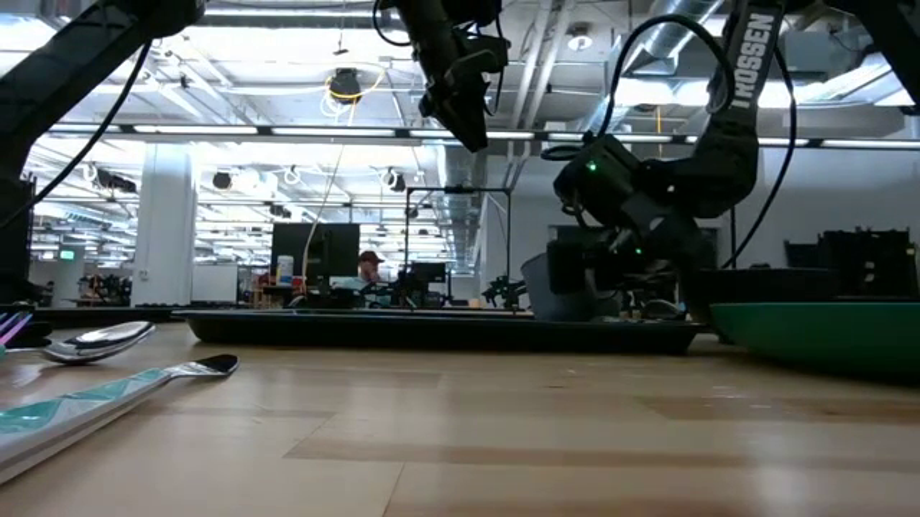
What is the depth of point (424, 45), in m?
0.566
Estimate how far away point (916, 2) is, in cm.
39.3
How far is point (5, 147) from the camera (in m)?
0.389
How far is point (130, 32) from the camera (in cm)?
43.5
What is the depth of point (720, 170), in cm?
39.3
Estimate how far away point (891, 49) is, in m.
0.416
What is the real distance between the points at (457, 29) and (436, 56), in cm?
4.4
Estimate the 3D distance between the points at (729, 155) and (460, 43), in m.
0.348
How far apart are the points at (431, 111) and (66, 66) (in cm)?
41.3
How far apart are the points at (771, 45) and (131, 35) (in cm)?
58.6
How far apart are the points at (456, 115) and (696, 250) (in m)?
0.320
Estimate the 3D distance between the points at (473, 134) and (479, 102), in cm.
3.8
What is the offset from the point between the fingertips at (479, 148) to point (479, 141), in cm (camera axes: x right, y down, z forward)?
-0.1, -0.4, -2.3
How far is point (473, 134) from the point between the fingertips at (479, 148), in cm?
3.2
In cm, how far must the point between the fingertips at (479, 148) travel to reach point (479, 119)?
4.3
